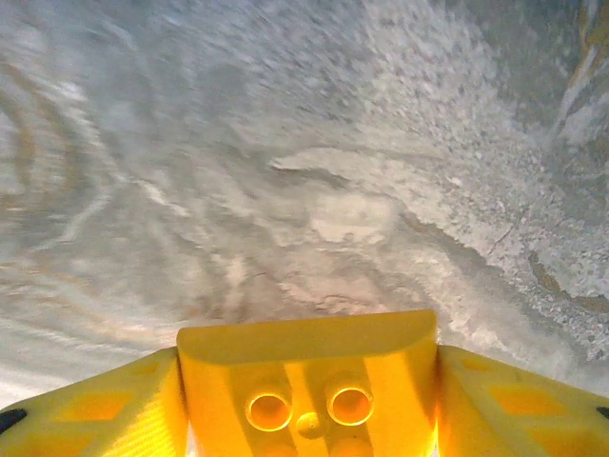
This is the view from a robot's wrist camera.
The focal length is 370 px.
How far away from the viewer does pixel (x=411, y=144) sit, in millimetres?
102 mm.
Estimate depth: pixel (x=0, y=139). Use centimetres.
10.0 cm.
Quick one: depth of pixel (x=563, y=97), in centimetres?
10.0 cm.
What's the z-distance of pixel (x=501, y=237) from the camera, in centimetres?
10.8 cm.
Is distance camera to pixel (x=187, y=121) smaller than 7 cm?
No.
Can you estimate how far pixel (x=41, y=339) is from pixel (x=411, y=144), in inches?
4.9 in.
